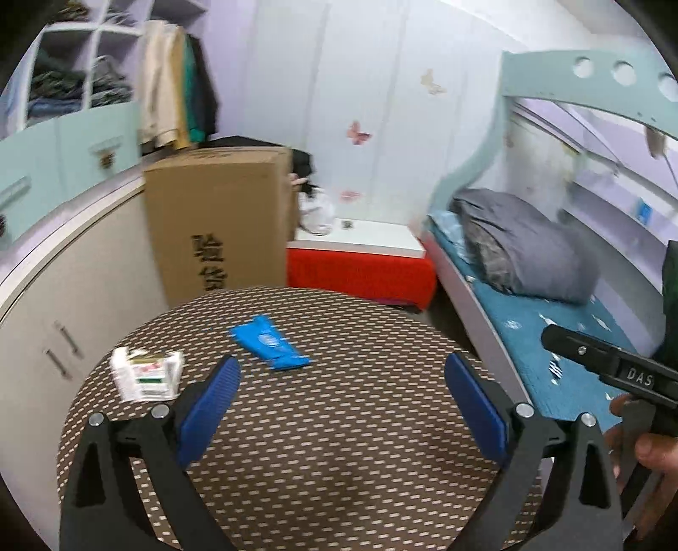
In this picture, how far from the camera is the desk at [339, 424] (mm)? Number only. 240
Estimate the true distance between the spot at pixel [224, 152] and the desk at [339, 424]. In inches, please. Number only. 33.1
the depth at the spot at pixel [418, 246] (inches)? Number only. 51.8
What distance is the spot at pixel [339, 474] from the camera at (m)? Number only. 0.195
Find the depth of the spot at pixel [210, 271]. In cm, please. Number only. 80.2
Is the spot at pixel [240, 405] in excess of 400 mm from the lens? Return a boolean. False
